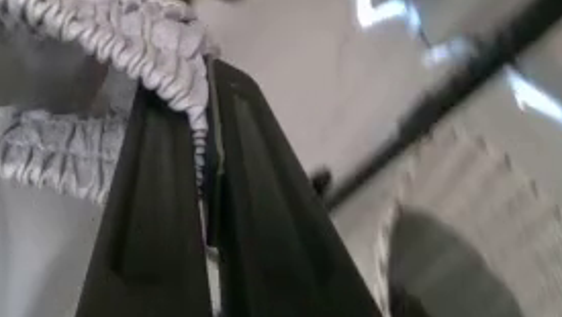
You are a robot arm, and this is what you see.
Query: Is it point <434, 301> or point <501, 127> that's closer to the camera?
1. point <501, 127> 2. point <434, 301>
Result: 2
Query: How far from point <260, 64> is point <466, 152>?
1. 1.12 meters 2. 0.59 meters
Result: 2
Query: How far away from the viewer does point <260, 64> sit?
1. 2.20 meters 2. 0.84 meters 3. 1.36 meters
Result: 3
Query: What's the camera's distance to point <516, 97>?
1. 0.84 meters 2. 1.57 meters
Result: 2
Query: What depth does the camera see point <358, 84> at?
1. 1.43 meters 2. 2.24 meters
Result: 1
